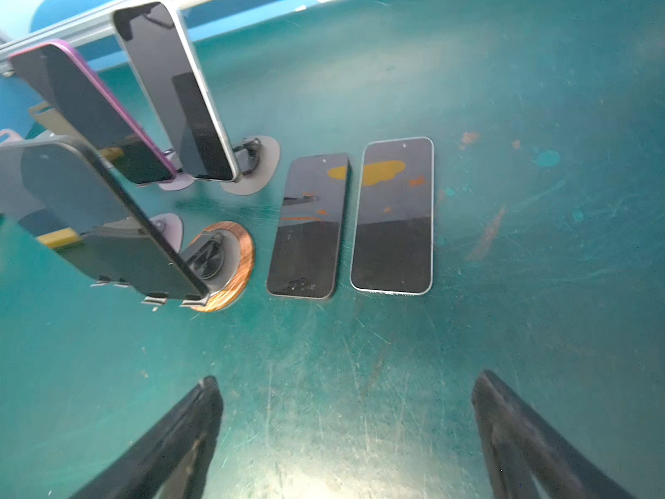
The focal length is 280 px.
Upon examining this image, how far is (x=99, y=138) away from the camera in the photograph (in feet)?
0.997

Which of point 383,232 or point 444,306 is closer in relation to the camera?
point 444,306

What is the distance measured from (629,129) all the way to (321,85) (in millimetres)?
320

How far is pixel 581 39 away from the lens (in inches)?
10.21

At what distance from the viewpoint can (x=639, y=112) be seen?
22.1cm

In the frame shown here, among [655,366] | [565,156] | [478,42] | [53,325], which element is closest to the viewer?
[655,366]

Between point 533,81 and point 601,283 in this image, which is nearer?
point 601,283

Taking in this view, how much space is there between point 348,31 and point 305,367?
0.409 meters

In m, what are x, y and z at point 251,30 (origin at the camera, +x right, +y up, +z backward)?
(-0.138, 0.352, -0.461)

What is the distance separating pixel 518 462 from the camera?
80 mm

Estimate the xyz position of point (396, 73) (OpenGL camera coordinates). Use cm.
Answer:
(7.8, 20.0, -32.4)

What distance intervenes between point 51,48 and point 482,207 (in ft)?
1.286

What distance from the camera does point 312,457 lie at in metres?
0.224

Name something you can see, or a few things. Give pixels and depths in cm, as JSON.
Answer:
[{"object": "wood-rimmed stand", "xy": [238, 263], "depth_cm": 29.7}, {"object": "phone", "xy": [113, 216], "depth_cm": 19.2}]

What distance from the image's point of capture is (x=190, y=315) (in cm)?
30.5

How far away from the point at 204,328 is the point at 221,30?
19.21 inches

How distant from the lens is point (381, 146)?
28.9 centimetres

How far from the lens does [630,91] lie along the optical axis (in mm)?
229
